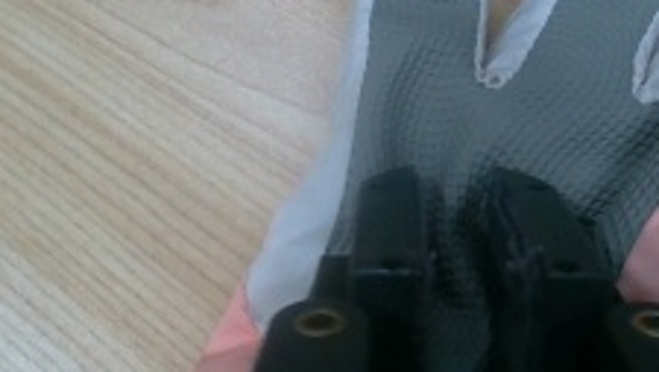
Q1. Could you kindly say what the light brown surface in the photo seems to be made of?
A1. It seems to be made of wood or a wood-look laminate.

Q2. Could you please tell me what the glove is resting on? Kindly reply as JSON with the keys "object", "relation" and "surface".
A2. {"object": "glove", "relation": "on", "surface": "wood-grain surface"}

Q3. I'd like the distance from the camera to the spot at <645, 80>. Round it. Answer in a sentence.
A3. It's about 11 cm away.

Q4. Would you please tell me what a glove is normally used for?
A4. A glove is normally worn to cover and protect a hand.

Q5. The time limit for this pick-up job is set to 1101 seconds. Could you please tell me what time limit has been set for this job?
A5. 1101 seconds

